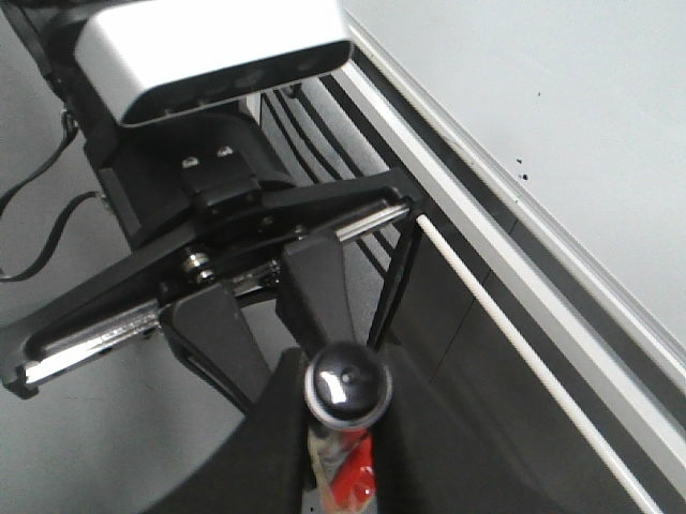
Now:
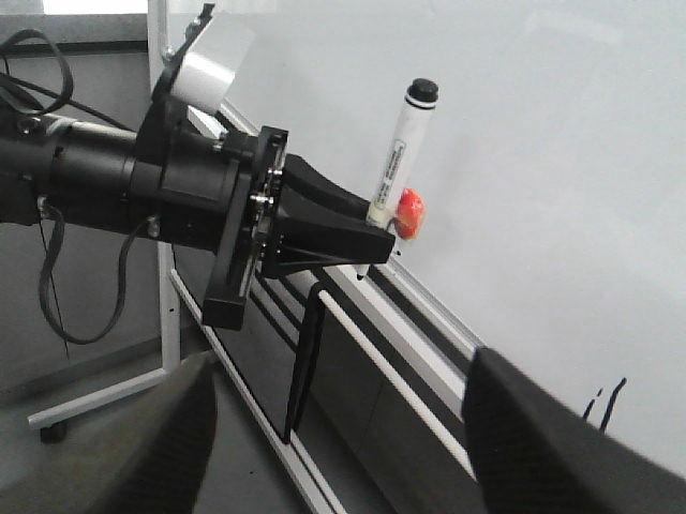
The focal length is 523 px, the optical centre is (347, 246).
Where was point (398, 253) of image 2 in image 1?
[524, 177]
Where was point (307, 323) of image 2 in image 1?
[400, 249]
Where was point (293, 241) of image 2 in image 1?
moved
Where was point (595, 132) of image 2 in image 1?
out of view
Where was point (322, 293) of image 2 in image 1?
[420, 218]
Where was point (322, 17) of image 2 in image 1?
out of view
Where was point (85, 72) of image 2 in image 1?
out of view
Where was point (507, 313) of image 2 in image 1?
[665, 254]
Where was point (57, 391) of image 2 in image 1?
hidden
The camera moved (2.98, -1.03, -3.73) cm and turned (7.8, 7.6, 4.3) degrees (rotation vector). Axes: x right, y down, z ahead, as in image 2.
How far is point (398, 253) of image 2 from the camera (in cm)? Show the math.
In image 1: (524, 177)
Lens distortion: small
With the camera's turn undone = (524, 177) rotated by (-7.8, -7.6, -4.3) degrees = (445, 240)
Disparity in x = 445 − 398 = 47 px
Pixels from centre = 445 − 347 = 98 px
Depth = (focal length × move right − pixels from centre × move ahead) / disparity = (523 × 2.98 − 98 × (-3.73)) / 47 = (1558.54 − (-365.54)) / 47 = 1924.08 / 47 = 40.9 cm
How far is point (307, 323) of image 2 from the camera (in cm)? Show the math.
In image 1: (400, 249)
Lens distortion: small
With the camera's turn undone = (400, 249) rotated by (-7.8, -7.6, -4.3) degrees = (333, 319)
Disparity in x = 333 − 307 = 26 px
Pixels from centre = 333 − 347 = -14 px
Depth = (focal length × move right − pixels from centre × move ahead) / disparity = (523 × 2.98 − (-14) × (-3.73)) / 26 = (1558.54 − 52.22) / 26 = 1506.32 / 26 = 57.9 cm
